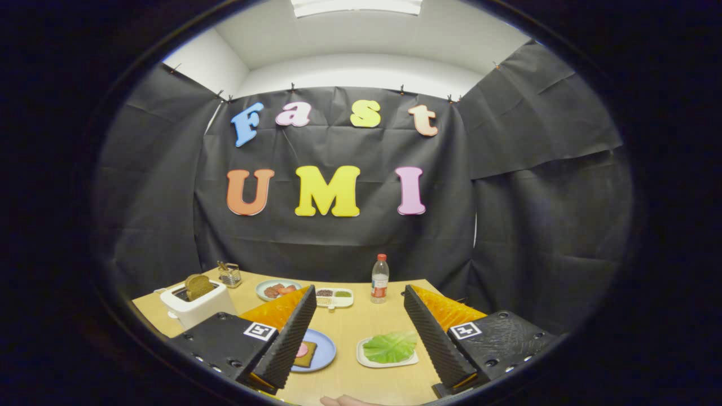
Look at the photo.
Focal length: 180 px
What is the Euclidean distance between the point at (x=303, y=190) and the small divided dish at (x=334, y=297)? A rough figure will do.
26 inches.
Looking at this photo, what's the depth of the small divided dish at (x=334, y=297)? A rough figure will do.
25 inches.
How far away does the point at (x=488, y=239) sit from the point where this was shot? A rough figure will do.
33 inches.
How far does the camera sit from the point at (x=227, y=247)? A rough figure will do.
33 inches.
Estimate the camera's range to the point at (x=303, y=190). A rough figure will do.
38 inches.
which one closer to camera, the point at (x=341, y=119) or the point at (x=352, y=307)?
The point at (x=352, y=307).
How far off is the point at (x=488, y=239) from whoever took this picture? A rough figure will do.
33 inches.
